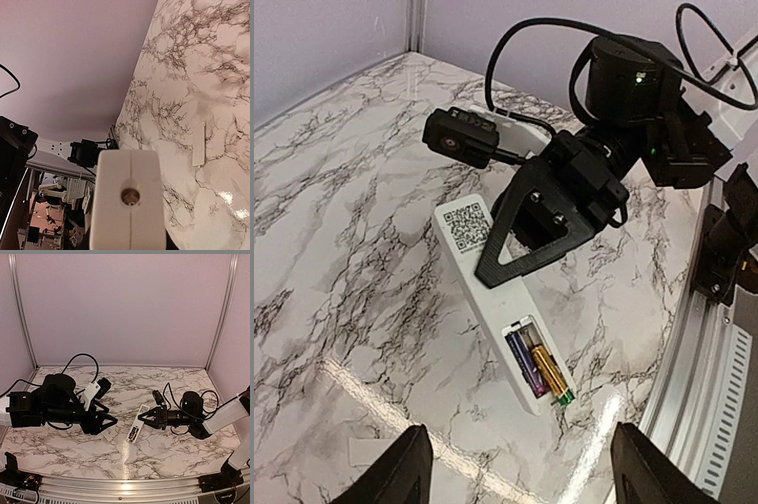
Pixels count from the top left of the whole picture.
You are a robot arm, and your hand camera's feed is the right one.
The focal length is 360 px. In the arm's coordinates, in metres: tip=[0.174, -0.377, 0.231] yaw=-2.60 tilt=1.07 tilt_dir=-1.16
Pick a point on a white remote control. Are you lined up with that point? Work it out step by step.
White remote control: pixel (473, 264)
Where the gripper would land if it went straight down: (467, 470)
Offset right in the picture ≈ -0.013 m
Offset up in the picture ≈ 0.115 m
Picture right, in the arm's axes = (cos(yaw), sin(yaw)) = (cos(-2.60), sin(-2.60)) = (-0.857, -0.516)
Picture up, in the arm's axes = (-sin(yaw), cos(yaw)) = (0.516, -0.857)
Move = offset right · picture right + offset up · picture up = -0.013 · (-0.857, -0.516) + 0.115 · (0.516, -0.857) = (0.070, -0.092) m
Goal = tip + move = (0.174, -0.377) + (0.070, -0.092) = (0.244, -0.469) m
Distance to move = √(0.070² + (-0.092)²) = 0.116 m
Lined up (within 0.02 m)? 0.116 ≥ 0.02, so no
